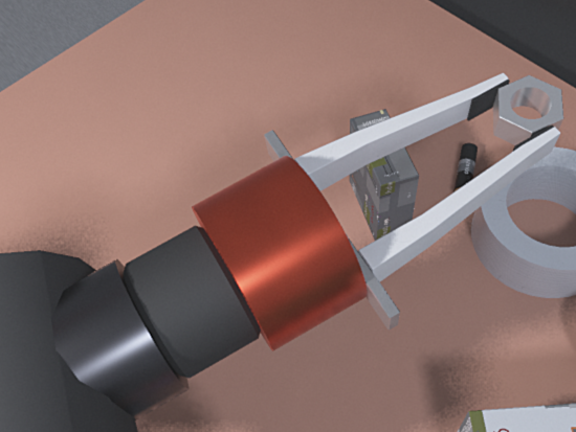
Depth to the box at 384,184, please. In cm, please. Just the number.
50
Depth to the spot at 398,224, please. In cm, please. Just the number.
56
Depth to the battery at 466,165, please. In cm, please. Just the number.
59
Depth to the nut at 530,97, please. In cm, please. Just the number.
37
